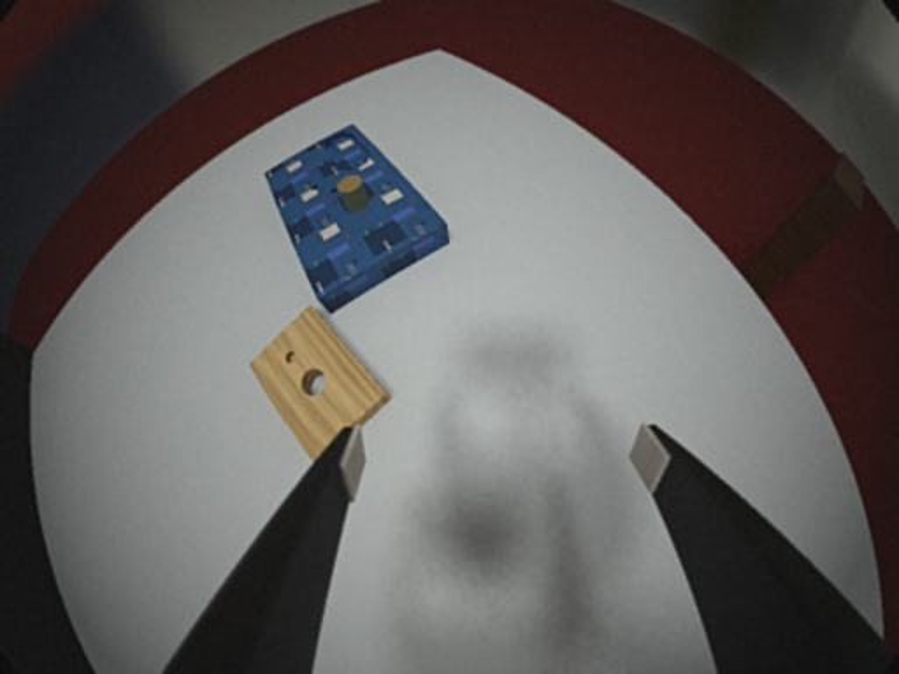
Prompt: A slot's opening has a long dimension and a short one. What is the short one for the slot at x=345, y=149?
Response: about 3 centimeters

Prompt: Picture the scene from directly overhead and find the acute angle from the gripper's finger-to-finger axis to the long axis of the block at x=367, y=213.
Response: about 56 deg

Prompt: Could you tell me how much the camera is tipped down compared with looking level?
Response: about 68 deg

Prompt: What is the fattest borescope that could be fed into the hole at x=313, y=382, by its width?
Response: about 2 centimeters

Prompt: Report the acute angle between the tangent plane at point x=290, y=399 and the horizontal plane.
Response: about 0 deg

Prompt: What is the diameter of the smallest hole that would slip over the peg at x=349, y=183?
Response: about 2 centimeters

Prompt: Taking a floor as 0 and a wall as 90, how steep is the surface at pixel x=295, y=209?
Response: about 0 deg

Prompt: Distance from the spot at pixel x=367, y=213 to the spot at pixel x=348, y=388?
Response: about 13 centimeters

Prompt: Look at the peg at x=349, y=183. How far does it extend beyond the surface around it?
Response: about 2 centimeters

